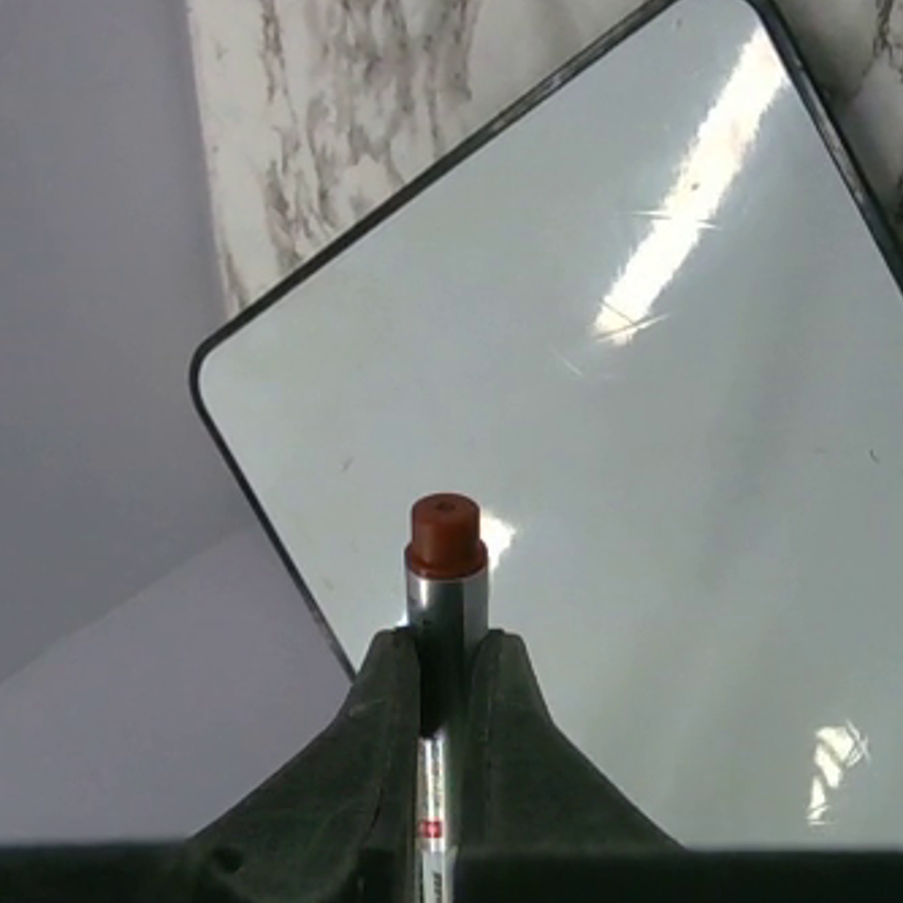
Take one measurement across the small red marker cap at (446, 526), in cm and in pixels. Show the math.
Physical size ≈ 1.1 cm
Edges: (446, 494), (446, 578)
Size in the image = 578 − 494 = 84 px
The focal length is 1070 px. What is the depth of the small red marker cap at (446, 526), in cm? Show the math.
Depth = focal length × physical size / size in the image = 1070 × 1.1 / 84 = 14.0 cm
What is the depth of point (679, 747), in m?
0.432
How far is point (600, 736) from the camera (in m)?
0.448
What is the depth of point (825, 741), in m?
0.401
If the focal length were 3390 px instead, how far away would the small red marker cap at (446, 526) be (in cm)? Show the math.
Depth = focal length × physical size / size in the image = 3390 × 1.1 / 84 = 44.4 cm
